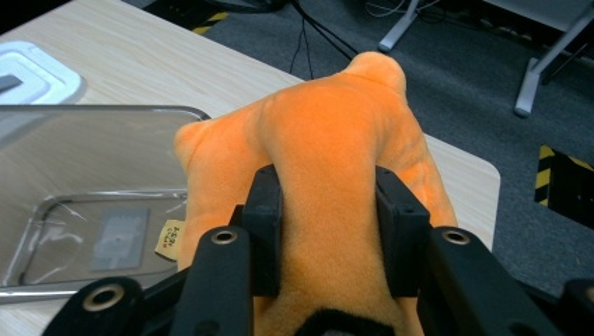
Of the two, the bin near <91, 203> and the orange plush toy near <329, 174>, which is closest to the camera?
the orange plush toy
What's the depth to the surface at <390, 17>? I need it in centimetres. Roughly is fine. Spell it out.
one hundred eighty-eight centimetres
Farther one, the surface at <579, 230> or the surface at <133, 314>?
the surface at <579, 230>
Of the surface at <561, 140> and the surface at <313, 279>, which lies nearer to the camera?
the surface at <313, 279>
